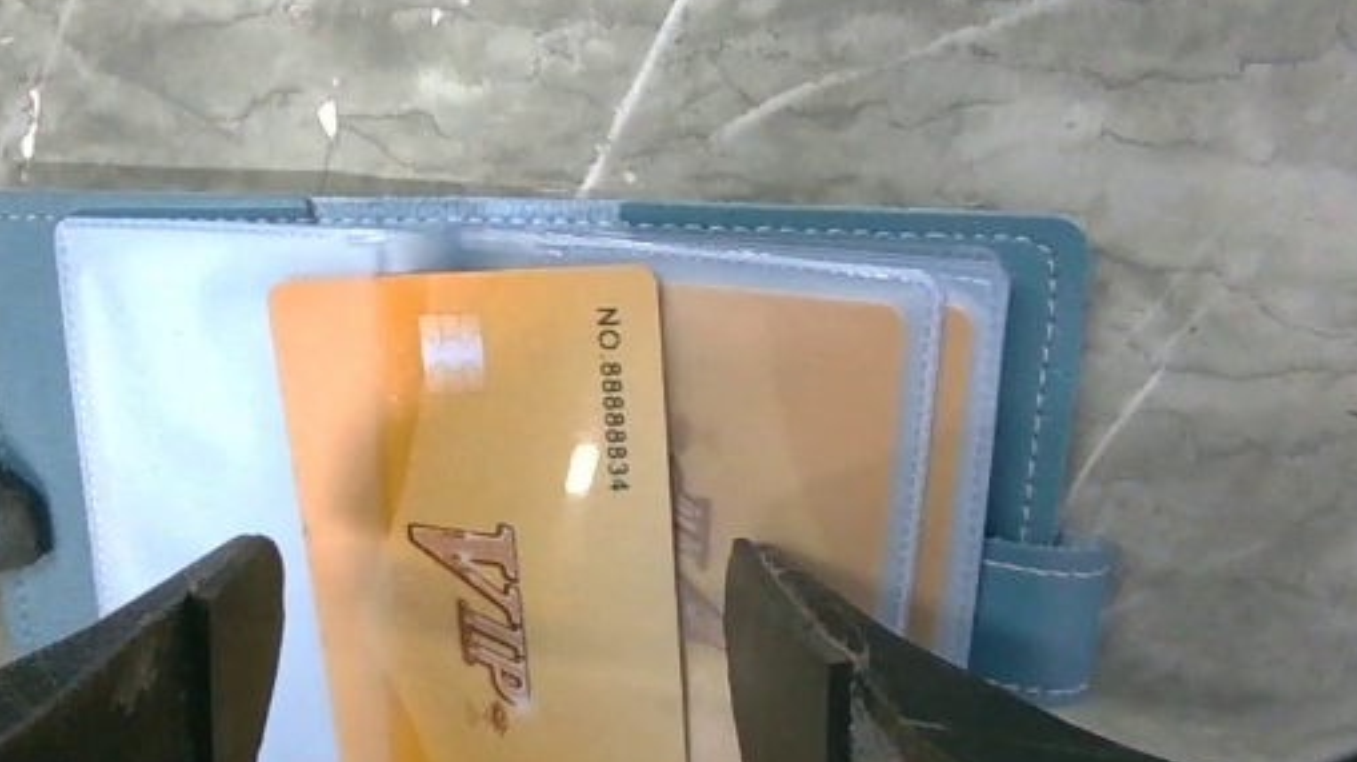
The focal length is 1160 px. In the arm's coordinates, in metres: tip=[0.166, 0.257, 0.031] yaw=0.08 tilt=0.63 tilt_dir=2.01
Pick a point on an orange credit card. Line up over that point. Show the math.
Orange credit card: pixel (473, 382)
Spot straight below the gripper: (520, 548)
Gap right in the image ≈ -0.006 m
Gap up in the image ≈ 0.023 m
Image right, in the arm's axes = (cos(yaw), sin(yaw)) = (cos(0.08), sin(0.08)) = (0.997, 0.080)
Image up, in the arm's axes = (-sin(yaw), cos(yaw)) = (-0.080, 0.997)
Move = gap right · image right + gap up · image up = -0.006 · (0.997, 0.080) + 0.023 · (-0.080, 0.997) = (-0.008, 0.022) m
New position = tip + move = (0.166, 0.257) + (-0.008, 0.022) = (0.158, 0.279) m
Length of the move = √((-0.008)² + 0.022²) = 0.023 m
Lined up to begin with (within 0.02 m)? 0.023 ≥ 0.02, so no
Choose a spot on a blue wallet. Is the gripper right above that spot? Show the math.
Blue wallet: pixel (1046, 568)
Spot straight below the gripper: (520, 548)
Gap right in the image ≈ 0.068 m
Gap up in the image ≈ 0.000 m
Image right, in the arm's axes = (cos(yaw), sin(yaw)) = (cos(0.08), sin(0.08)) = (0.997, 0.080)
Image up, in the arm's axes = (-sin(yaw), cos(yaw)) = (-0.080, 0.997)
Move = gap right · image right + gap up · image up = 0.068 · (0.997, 0.080) + 0.000 · (-0.080, 0.997) = (0.068, 0.005) m
New position = tip + move = (0.166, 0.257) + (0.068, 0.005) = (0.234, 0.262) m
Length of the move = √(0.068² + 0.005²) = 0.068 m
Lined up (within 0.02 m)? 0.068 ≥ 0.02, so no
